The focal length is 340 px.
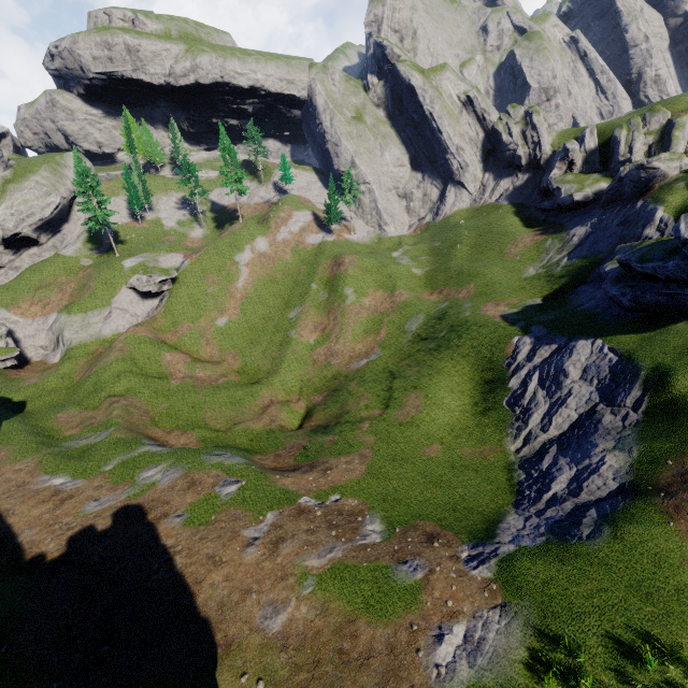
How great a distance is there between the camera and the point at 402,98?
73062 mm

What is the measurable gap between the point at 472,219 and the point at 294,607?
213 ft

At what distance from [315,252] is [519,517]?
53349mm

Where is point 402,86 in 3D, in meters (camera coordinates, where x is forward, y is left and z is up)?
(71.19, -12.12, 53.28)

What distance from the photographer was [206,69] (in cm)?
6906

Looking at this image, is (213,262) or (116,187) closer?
(213,262)

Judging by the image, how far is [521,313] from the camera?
39.7m

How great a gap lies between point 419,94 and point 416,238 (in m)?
28.2

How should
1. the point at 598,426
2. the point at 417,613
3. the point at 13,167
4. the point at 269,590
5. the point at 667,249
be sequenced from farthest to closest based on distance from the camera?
the point at 13,167 → the point at 667,249 → the point at 598,426 → the point at 269,590 → the point at 417,613

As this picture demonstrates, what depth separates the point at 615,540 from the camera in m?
16.6

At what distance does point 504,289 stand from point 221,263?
4538 cm

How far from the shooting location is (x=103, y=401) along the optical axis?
37781 millimetres

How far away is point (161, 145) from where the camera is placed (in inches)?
3091

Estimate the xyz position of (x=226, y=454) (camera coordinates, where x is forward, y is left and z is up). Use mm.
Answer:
(28844, 9870, -9239)

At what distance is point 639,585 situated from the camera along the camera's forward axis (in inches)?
578

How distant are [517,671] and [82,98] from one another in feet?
356

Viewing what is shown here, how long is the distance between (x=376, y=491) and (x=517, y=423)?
14059mm

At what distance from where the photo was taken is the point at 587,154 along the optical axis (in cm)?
5475

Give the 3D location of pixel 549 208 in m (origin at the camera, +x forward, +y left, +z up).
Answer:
(55.31, -33.10, 21.87)

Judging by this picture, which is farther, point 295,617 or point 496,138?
point 496,138

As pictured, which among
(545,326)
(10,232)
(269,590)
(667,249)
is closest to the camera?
(269,590)

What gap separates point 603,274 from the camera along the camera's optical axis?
1417 inches

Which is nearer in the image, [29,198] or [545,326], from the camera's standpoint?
[545,326]
